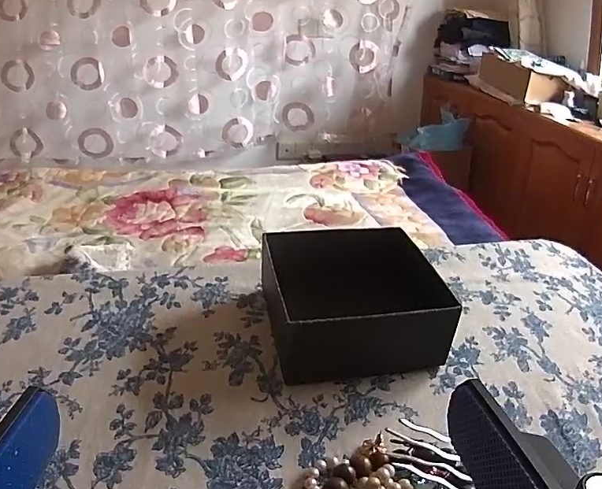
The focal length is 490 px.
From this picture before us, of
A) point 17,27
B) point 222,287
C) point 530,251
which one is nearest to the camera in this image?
point 222,287

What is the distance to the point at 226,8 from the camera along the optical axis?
6.266 ft

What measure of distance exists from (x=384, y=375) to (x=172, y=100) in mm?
1944

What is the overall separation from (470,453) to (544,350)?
1.072ft

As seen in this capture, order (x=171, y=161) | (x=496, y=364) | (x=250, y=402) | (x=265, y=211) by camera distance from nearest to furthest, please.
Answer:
(x=250, y=402) < (x=496, y=364) < (x=265, y=211) < (x=171, y=161)

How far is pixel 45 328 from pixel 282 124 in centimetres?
197.2

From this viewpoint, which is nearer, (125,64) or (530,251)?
(530,251)

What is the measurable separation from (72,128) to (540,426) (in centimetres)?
212.7

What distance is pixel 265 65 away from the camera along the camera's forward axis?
208.1 centimetres

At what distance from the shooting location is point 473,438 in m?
0.099

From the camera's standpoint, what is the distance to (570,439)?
0.284m

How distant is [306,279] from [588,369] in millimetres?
263

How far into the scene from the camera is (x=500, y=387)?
1.099ft

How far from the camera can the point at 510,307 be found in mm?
430

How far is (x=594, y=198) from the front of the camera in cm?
139.2

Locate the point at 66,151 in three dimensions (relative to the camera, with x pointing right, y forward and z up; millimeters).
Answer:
(-1050, 1980, 427)

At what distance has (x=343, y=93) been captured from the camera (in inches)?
86.67

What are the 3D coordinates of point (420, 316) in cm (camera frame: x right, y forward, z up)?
(8.2, 32.2, -4.8)

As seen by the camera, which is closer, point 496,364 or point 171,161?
point 496,364

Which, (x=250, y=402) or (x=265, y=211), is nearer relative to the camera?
(x=250, y=402)

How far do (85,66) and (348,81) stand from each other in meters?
1.195

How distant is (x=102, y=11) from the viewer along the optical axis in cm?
175.9

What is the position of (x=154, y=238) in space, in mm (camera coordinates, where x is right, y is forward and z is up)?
(-342, 1104, 15)
